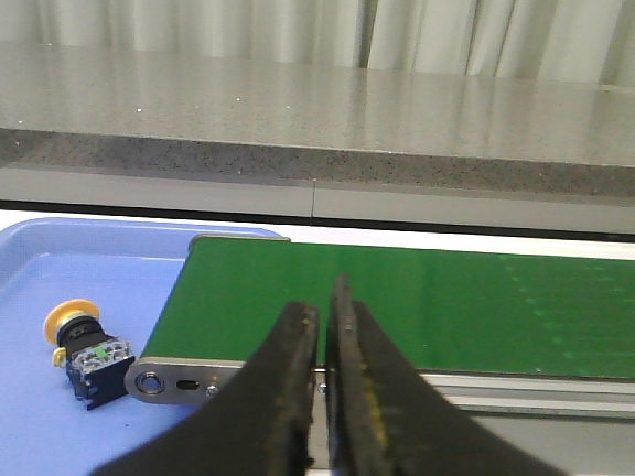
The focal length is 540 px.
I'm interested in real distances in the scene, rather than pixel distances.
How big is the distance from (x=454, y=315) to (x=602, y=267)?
15.8 cm

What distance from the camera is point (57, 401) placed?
36.5 centimetres

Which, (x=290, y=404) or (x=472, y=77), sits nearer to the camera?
(x=290, y=404)

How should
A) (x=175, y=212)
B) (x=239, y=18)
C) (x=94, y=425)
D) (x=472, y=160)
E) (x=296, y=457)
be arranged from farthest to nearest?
(x=239, y=18) > (x=175, y=212) > (x=472, y=160) > (x=94, y=425) > (x=296, y=457)

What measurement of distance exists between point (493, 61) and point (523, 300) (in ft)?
3.007

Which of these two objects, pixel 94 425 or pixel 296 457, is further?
pixel 94 425

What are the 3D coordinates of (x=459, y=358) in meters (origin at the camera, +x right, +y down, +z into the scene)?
(0.083, 0.070, 0.319)

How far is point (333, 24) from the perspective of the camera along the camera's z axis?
3.704ft

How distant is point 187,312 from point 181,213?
30.5 centimetres

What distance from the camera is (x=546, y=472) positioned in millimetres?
63

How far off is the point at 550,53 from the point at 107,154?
98.7 cm

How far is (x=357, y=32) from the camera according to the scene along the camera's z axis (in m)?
1.135

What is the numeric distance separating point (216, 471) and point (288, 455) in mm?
10

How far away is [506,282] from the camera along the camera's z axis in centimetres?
40.4

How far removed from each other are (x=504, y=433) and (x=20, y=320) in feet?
1.206

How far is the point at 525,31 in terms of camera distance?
1.136 metres

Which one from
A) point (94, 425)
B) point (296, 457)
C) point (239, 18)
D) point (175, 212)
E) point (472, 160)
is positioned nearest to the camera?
point (296, 457)

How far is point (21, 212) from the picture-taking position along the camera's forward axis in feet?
2.039

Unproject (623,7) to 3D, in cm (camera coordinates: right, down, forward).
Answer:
(64.2, -48.5, 111.0)

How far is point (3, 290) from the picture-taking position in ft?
1.550

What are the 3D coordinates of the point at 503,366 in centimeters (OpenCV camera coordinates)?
(10.7, 7.4, 31.4)

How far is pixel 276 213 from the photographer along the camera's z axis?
63.6 centimetres

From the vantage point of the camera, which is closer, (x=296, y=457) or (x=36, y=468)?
(x=296, y=457)
